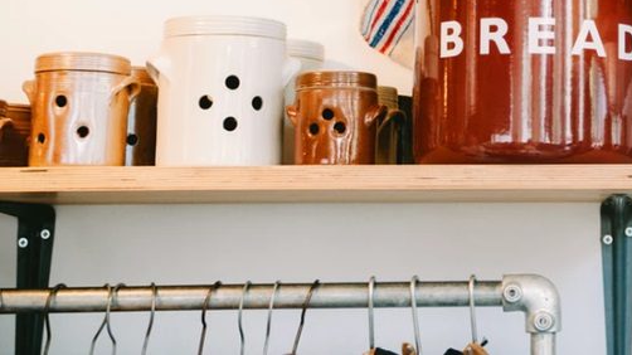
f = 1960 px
Prompt: What does the white ceramic jar with holes near column 222, row 91 measure across?
(A) 0.1 ft
(B) 0.2 ft
(C) 0.3 ft
(D) 0.5 ft
Response: D

Prompt: Need depth of the white ceramic jar with holes near column 222, row 91 from the camera.
(A) 6.8 ft
(B) 2.0 ft
(C) 3.6 ft
Response: A

